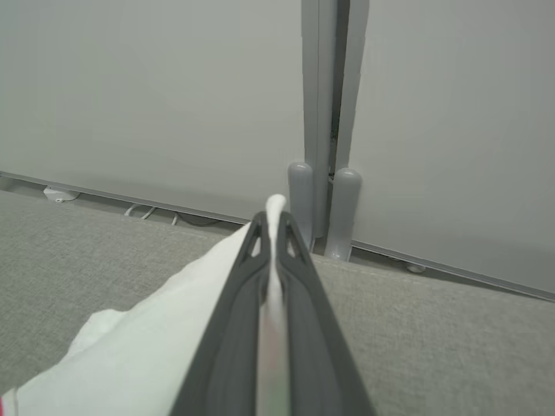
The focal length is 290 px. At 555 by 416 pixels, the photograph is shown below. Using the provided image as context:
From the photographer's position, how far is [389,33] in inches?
11.03

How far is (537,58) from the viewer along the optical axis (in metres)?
0.256

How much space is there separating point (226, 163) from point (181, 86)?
4.98 inches

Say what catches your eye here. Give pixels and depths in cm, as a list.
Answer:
- pale wall [109, 86]: 40.9 cm
- grey post [319, 86]: 33.8 cm

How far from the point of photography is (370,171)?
396mm

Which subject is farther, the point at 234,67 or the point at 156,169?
the point at 156,169

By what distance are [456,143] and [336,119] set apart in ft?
0.475

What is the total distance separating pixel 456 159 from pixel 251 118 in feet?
0.879

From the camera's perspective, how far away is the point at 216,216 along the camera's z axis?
0.547 m

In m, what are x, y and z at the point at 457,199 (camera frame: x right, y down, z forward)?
(0.246, -0.012, 0.384)

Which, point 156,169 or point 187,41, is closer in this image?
point 187,41

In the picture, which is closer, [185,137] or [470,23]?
[470,23]

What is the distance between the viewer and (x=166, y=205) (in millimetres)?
565

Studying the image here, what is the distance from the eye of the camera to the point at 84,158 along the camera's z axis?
53.4 cm

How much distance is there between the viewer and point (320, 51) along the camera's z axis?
12.23 inches

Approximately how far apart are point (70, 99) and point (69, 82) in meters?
0.032

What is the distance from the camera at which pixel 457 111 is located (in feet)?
1.019

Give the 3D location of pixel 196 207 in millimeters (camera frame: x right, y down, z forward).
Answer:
(-156, -1, 544)
